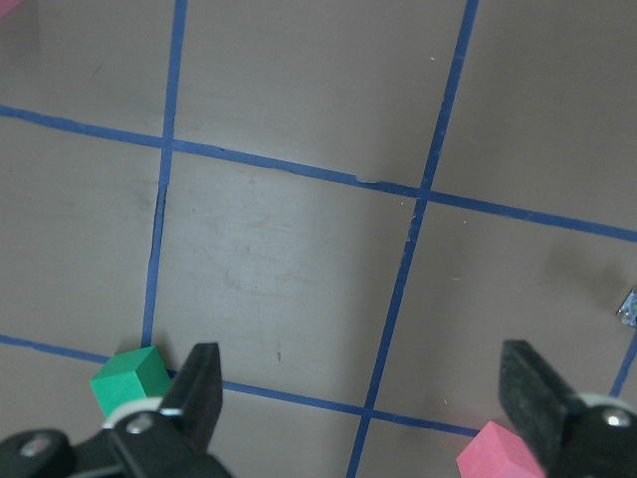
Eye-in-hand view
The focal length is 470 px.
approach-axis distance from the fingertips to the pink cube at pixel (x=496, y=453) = 25.2 cm
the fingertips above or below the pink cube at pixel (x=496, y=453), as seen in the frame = Above
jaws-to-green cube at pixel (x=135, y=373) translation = Left: 19.6 cm, down: 14.4 cm, forward: 24.8 cm
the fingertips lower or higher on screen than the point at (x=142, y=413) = Higher
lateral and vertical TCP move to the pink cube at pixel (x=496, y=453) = Right: 14.7 cm, down: 22.6 cm
